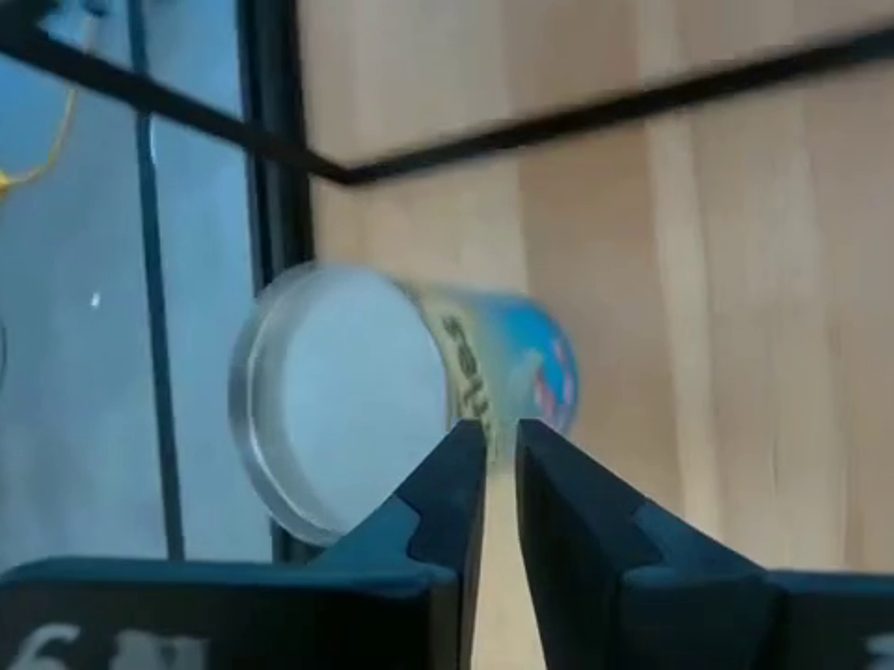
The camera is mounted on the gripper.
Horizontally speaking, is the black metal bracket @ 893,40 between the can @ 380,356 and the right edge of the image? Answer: Yes.
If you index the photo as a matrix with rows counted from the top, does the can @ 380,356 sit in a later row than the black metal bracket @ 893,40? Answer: Yes.
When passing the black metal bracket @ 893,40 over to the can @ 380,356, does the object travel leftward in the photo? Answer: Yes.
